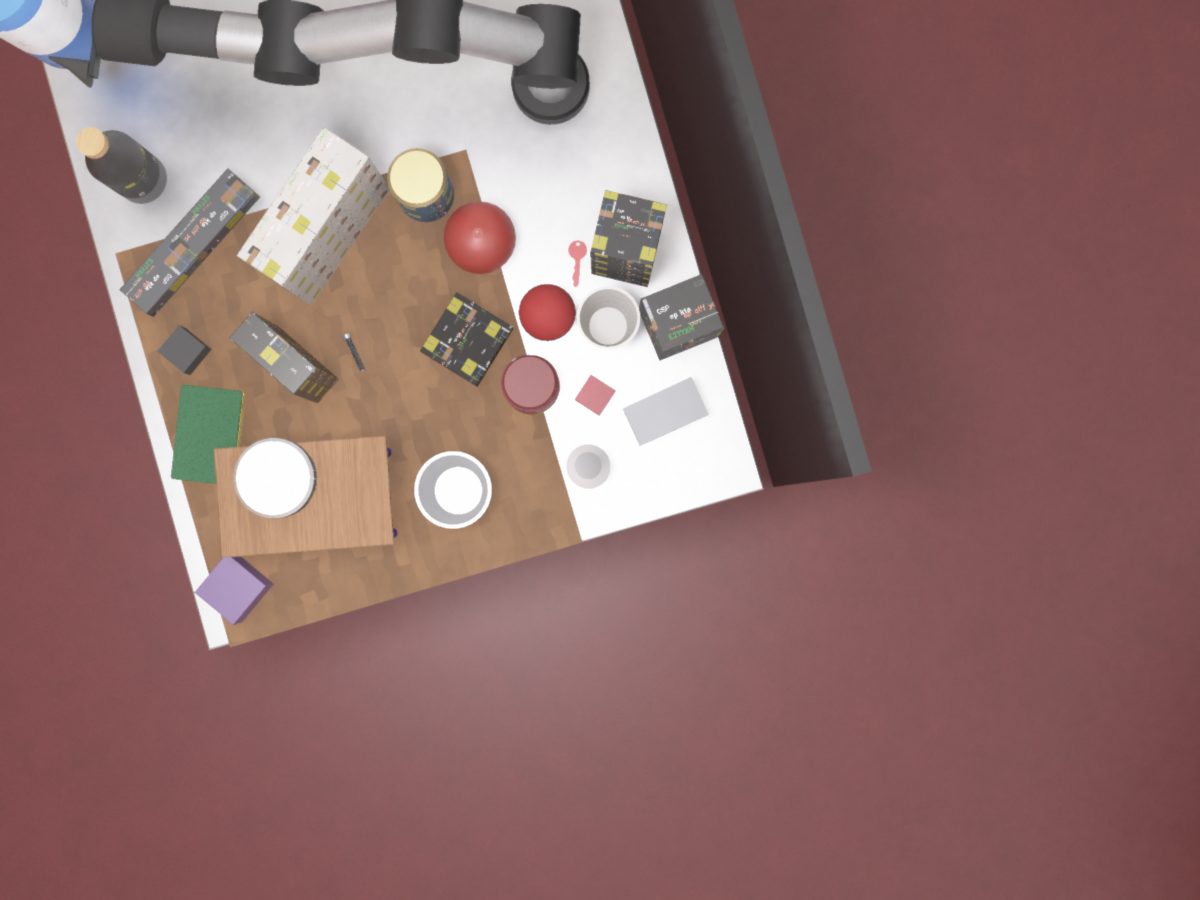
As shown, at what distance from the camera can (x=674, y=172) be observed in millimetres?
3011

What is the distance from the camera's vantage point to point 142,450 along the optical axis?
3.00 m

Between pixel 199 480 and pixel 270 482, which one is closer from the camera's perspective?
pixel 270 482

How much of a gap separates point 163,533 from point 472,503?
86.7 centimetres

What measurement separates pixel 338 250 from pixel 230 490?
31.4 centimetres

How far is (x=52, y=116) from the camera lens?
3014 millimetres

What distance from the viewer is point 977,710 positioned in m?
2.99

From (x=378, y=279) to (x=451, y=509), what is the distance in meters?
0.28

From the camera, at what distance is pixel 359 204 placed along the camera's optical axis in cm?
220.6

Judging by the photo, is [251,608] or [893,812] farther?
[893,812]

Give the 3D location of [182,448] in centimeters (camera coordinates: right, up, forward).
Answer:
(-47.9, 0.2, 227.8)

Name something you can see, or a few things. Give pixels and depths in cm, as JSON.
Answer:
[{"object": "jar", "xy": [530, 384], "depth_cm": 221.0}, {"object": "box", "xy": [680, 317], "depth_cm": 217.9}]

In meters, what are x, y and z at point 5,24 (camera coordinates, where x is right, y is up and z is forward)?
(-0.589, 0.422, 1.966)

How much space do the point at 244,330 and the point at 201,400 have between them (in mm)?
188

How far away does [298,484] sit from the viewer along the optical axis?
209.5cm

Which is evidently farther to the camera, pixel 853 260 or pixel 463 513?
pixel 853 260

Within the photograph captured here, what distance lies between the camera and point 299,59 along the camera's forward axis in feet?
6.76

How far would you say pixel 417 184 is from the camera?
86.23 inches
